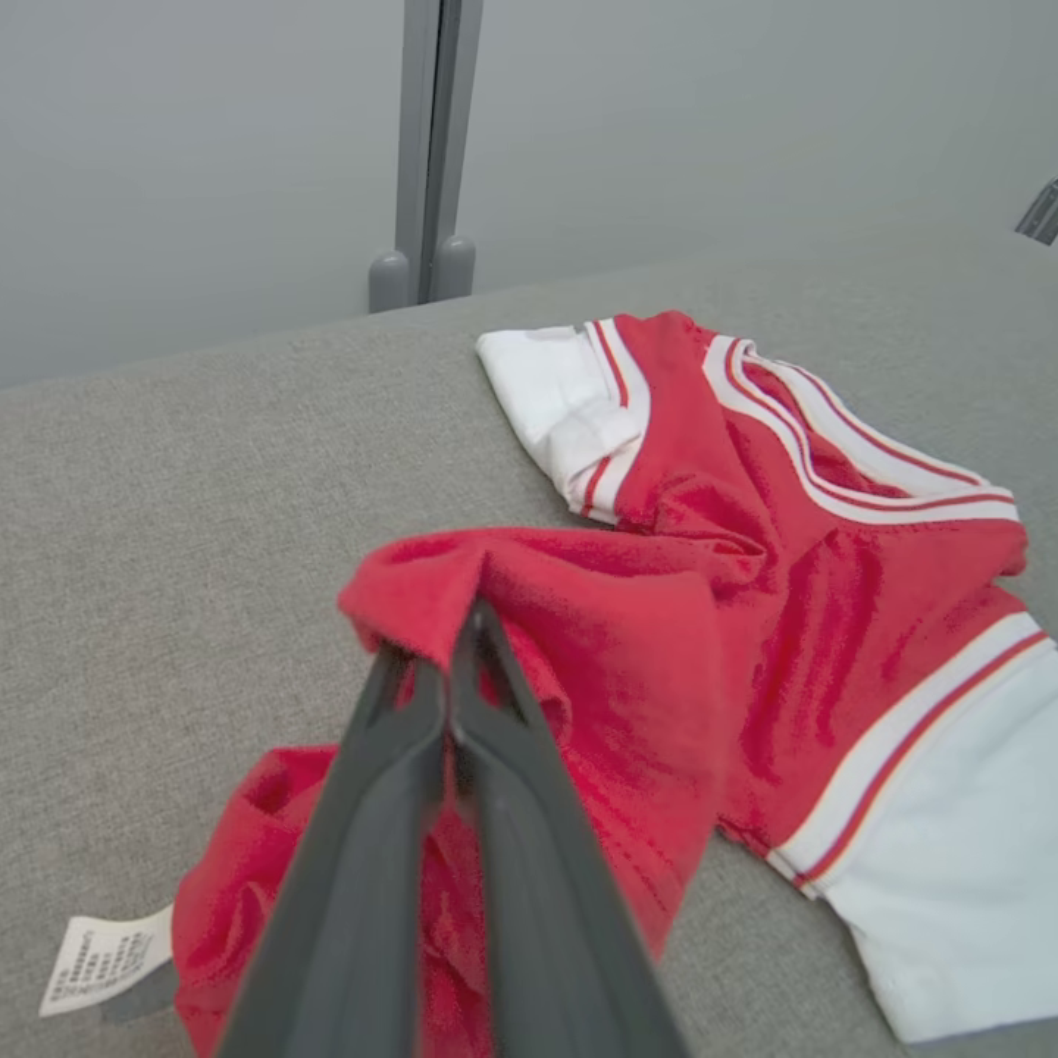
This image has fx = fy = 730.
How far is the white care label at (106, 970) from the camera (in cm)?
17.1
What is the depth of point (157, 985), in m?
0.18
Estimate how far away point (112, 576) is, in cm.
25.8
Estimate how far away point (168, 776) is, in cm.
21.2
